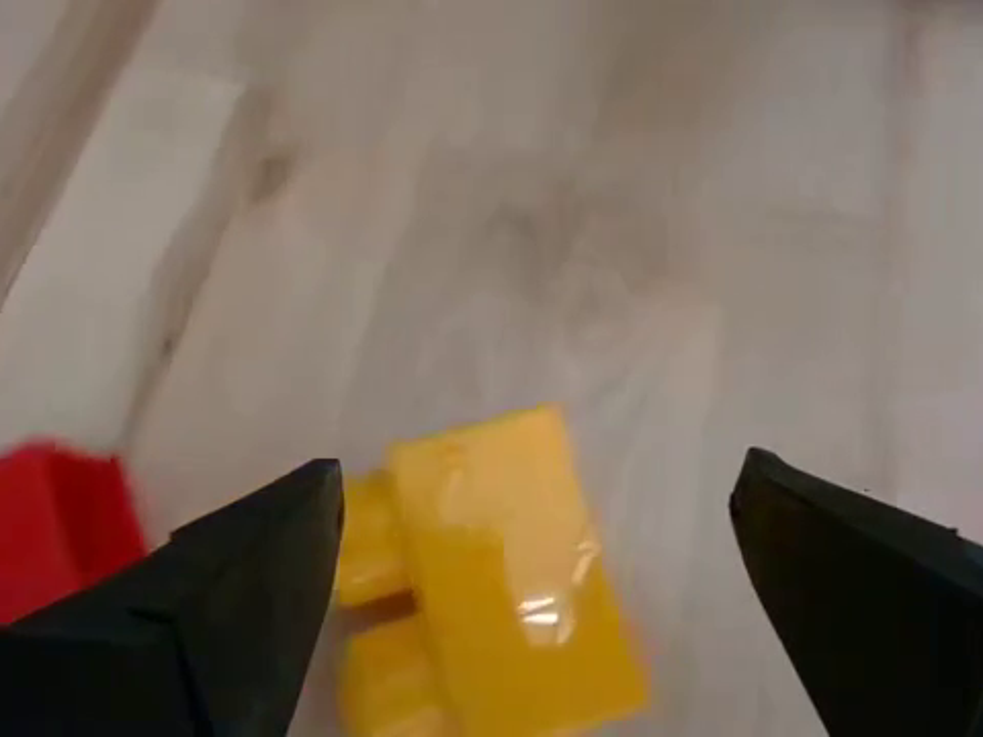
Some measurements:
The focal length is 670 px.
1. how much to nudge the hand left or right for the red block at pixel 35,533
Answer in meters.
left: 0.097 m
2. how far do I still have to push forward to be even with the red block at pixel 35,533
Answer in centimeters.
1.5 cm
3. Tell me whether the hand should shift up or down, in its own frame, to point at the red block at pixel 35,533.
down
